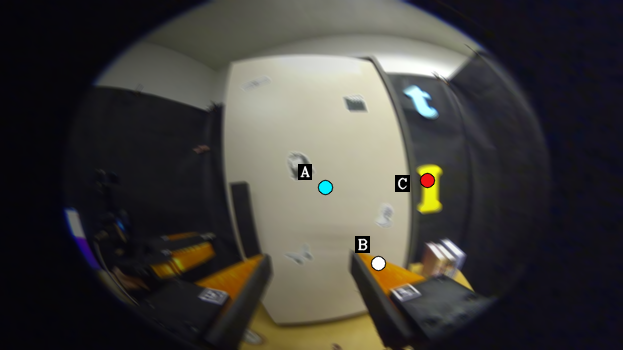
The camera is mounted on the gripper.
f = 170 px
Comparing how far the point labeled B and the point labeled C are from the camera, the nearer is the point labeled B.
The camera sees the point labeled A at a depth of 35 cm.
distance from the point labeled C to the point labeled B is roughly 88 cm
